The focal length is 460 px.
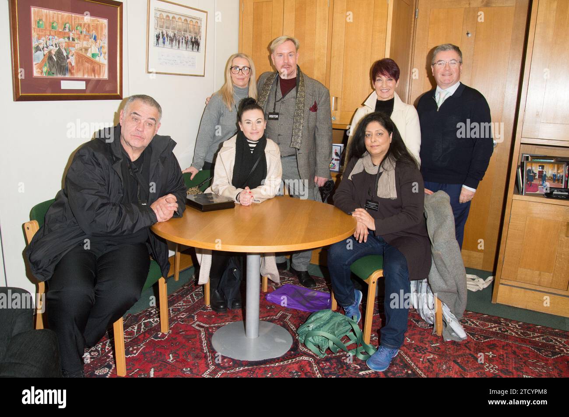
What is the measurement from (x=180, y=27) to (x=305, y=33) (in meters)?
1.02

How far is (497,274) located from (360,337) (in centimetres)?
136

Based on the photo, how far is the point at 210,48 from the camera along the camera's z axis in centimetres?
375

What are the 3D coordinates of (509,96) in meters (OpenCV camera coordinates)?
(1.80, -0.89, 3.70)

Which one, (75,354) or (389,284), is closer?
(75,354)

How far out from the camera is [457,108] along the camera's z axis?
3.09m

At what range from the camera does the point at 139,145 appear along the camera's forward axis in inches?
94.3

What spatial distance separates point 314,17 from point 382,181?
67.6 inches

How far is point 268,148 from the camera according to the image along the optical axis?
9.67 ft

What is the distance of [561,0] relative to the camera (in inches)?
116

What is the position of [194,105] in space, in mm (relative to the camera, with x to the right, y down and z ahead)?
(-715, -822, 3680)

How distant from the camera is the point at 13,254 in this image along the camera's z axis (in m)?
2.47

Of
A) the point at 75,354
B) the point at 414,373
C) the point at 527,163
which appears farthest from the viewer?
the point at 527,163

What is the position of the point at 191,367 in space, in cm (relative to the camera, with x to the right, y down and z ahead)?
(-49, 83, 242)

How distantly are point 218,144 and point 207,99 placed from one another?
519 millimetres

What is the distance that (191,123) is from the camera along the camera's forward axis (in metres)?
3.66

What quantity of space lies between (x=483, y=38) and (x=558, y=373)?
2549 millimetres

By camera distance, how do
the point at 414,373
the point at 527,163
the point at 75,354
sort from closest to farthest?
the point at 75,354, the point at 414,373, the point at 527,163

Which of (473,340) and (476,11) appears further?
(476,11)

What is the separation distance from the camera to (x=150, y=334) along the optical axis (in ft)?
8.93

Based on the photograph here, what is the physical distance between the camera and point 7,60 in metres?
2.26

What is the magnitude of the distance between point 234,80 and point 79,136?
121 centimetres

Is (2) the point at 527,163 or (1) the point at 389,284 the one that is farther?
(2) the point at 527,163
